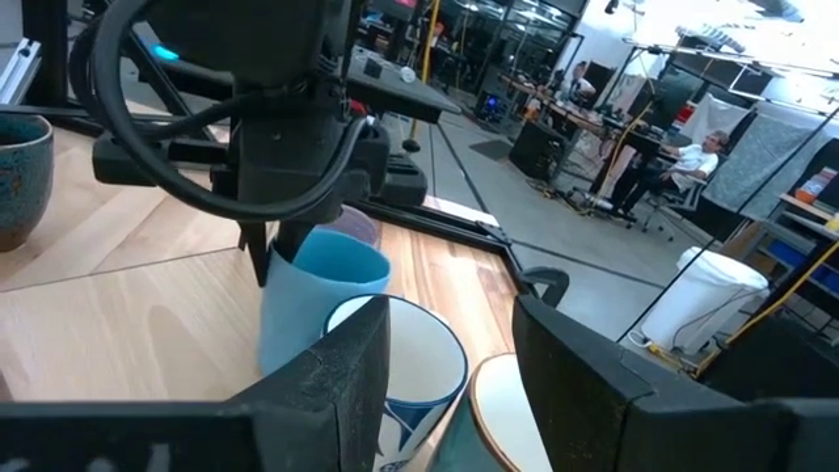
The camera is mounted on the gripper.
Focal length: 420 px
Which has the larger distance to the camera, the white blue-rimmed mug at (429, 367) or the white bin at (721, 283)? white bin
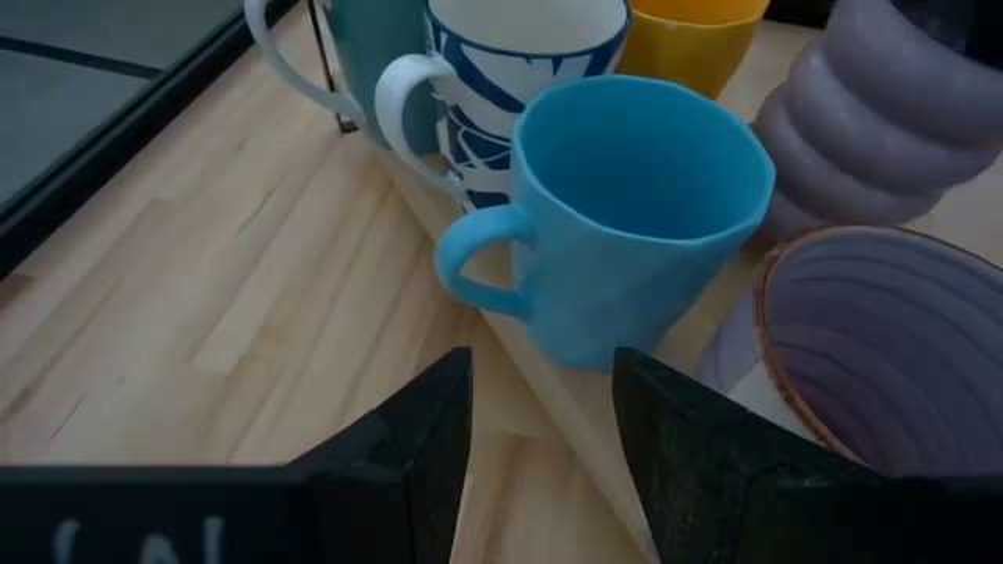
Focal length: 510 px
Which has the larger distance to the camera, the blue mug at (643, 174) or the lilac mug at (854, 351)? blue mug
